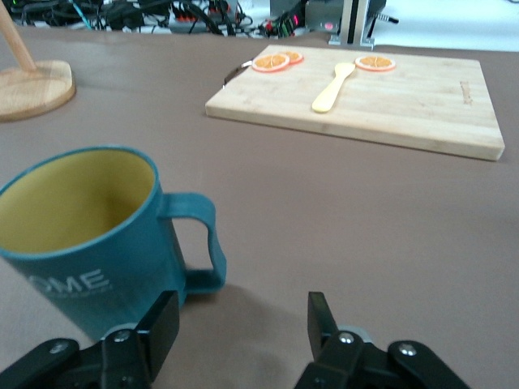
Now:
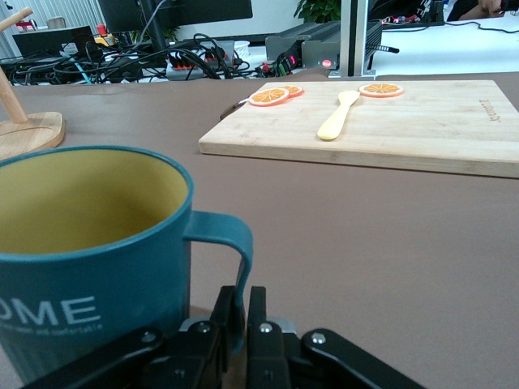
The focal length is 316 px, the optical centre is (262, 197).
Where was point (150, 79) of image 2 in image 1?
[152, 29]
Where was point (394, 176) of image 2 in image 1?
[373, 149]
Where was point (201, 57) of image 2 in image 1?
[205, 10]
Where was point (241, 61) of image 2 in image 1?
[244, 16]
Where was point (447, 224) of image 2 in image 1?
[407, 193]
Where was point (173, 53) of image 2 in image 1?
[176, 4]
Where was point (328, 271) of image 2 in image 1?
[309, 224]
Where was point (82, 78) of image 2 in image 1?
[81, 21]
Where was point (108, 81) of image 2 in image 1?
[109, 27]
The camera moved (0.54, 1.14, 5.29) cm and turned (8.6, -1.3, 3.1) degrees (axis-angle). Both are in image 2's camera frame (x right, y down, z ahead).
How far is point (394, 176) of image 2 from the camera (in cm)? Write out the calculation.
In image 1: (373, 149)
Lens distortion: small
With the camera's turn undone = (373, 149) rotated by (-8.6, 1.3, -3.1) degrees = (378, 191)
Disparity in x = 378 - 394 = -16 px
Pixels from centre = 378 - 262 = 116 px
Depth = (focal length * move right - pixels from centre * move ahead) / disparity = (316 * 0.54 - 116 * 5.29) / (-16) = (170.64 - 613.64) / (-16) = -443 / (-16) = 27.7 cm
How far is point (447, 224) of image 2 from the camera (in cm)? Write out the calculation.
In image 1: (407, 193)
Lens distortion: small
With the camera's turn undone = (407, 193) rotated by (-8.6, 1.3, -3.1) degrees = (418, 233)
Disparity in x = 418 - 447 = -29 px
Pixels from centre = 418 - 262 = 156 px
Depth = (focal length * move right - pixels from centre * move ahead) / disparity = (316 * 0.54 - 156 * 5.29) / (-29) = (170.64 - 825.24) / (-29) = -654.6 / (-29) = 22.6 cm
